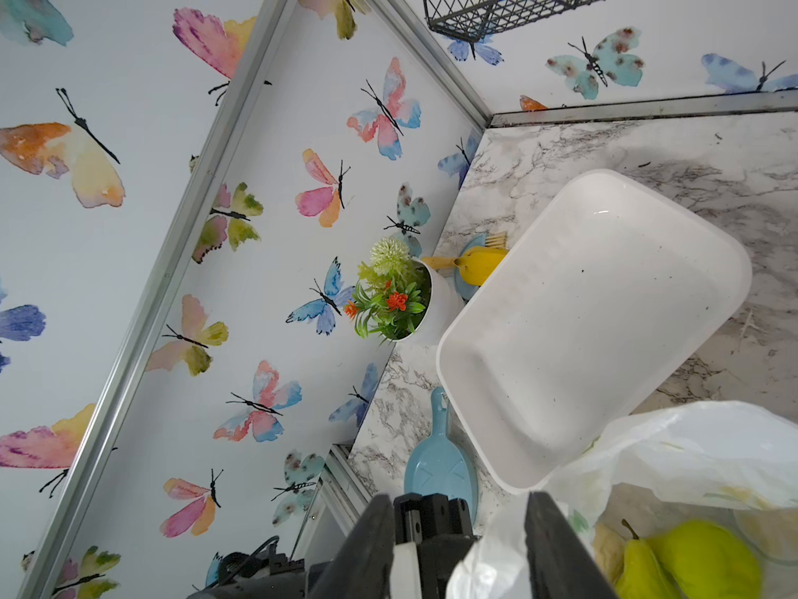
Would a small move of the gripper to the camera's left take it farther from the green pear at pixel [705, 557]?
yes
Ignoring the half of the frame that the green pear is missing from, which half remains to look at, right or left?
right
